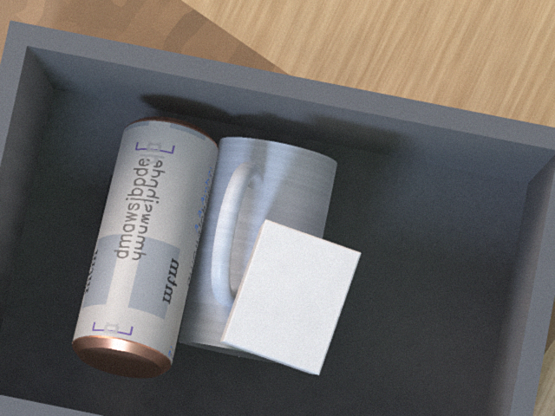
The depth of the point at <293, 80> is 0.97 meters.
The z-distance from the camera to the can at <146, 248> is 0.99 meters.
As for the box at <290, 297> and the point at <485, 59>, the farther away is the point at <485, 59>.
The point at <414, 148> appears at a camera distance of 1.05 meters.
